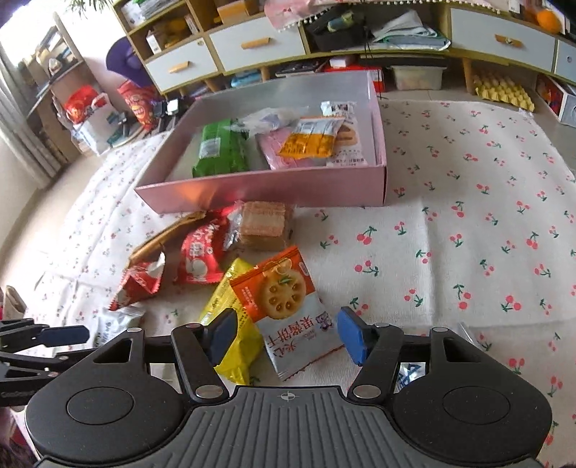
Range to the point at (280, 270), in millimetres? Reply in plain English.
It's about 169 mm away.
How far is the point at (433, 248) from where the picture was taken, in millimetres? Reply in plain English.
The point at (433, 248) sits about 184 mm away.
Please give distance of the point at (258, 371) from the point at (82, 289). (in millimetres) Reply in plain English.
The distance is about 263 mm.
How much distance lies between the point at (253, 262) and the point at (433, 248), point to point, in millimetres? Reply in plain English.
Around 144 mm, point to point.
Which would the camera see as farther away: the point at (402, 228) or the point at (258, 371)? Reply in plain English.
The point at (402, 228) is further away.
